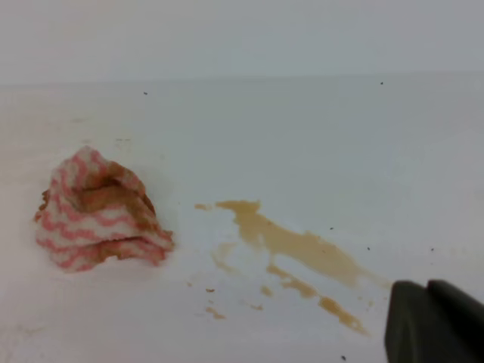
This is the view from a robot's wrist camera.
What gripper opening do I need for the rag? [inches] Roughly is fine. 4
I'd like the distance from the camera to the streaked stain. [inches] Roughly is fine. 16
